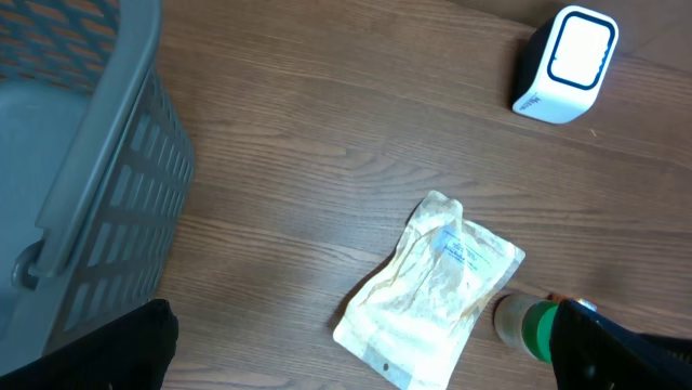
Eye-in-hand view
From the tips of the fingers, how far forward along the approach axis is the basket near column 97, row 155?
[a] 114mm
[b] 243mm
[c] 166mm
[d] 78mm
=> d
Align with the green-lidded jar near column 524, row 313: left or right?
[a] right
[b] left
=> a
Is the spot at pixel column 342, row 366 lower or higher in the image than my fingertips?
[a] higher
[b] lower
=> b
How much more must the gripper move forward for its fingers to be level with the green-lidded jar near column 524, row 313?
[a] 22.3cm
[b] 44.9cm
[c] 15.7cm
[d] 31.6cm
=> a
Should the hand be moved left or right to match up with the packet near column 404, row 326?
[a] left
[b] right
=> b
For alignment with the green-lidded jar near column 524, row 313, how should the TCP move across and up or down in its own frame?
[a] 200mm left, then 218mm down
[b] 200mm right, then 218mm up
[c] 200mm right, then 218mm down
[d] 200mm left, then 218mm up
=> c
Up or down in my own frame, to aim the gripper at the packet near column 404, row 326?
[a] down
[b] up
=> a
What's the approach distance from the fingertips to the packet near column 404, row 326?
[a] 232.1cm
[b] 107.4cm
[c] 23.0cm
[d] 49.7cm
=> c
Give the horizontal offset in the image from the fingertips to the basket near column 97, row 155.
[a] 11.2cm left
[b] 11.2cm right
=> a
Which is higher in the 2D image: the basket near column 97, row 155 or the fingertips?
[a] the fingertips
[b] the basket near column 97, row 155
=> b
